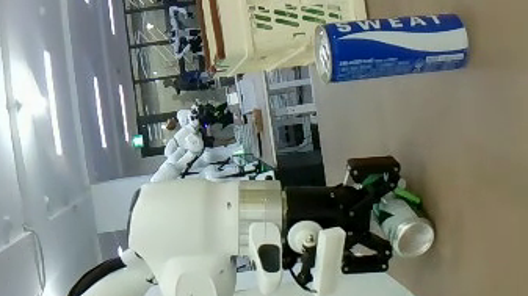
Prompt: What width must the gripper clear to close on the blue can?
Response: Approx. 5.1cm.

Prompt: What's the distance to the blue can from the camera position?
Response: Approx. 45.9cm.

